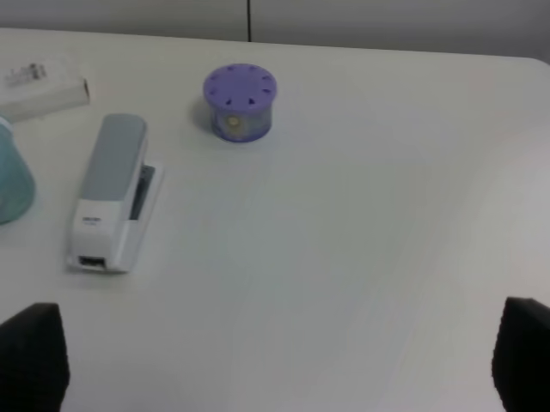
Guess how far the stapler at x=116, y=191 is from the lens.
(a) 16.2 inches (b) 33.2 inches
a
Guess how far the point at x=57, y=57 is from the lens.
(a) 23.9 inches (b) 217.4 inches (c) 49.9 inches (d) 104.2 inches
a
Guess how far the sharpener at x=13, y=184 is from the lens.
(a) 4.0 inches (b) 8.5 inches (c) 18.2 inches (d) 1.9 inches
c
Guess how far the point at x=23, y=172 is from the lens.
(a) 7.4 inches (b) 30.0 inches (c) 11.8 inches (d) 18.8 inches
d
